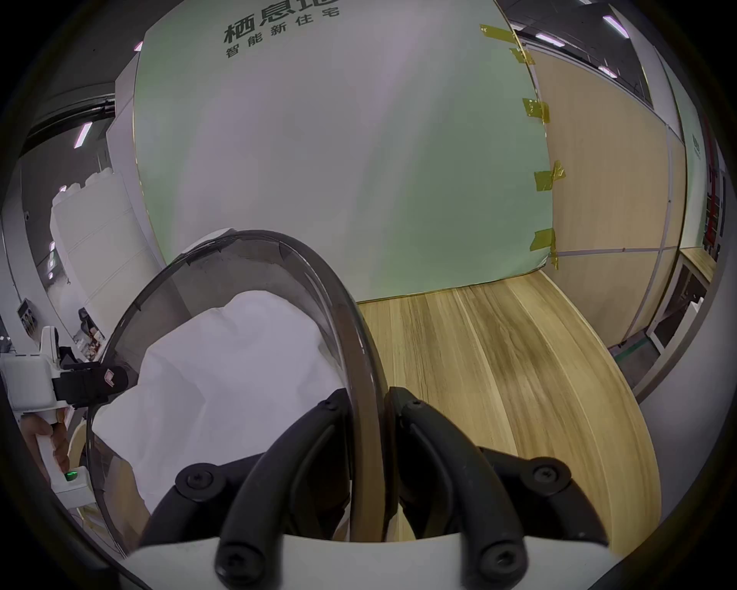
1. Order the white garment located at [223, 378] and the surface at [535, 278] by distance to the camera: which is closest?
The white garment located at [223, 378].
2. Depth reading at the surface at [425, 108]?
About 33.0 centimeters.
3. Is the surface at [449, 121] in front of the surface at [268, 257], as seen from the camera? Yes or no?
No.
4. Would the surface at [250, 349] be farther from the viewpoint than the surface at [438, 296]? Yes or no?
No.
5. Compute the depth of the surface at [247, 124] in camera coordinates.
About 34.3 centimeters.
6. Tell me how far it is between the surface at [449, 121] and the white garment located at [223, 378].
About 56.5 centimeters.
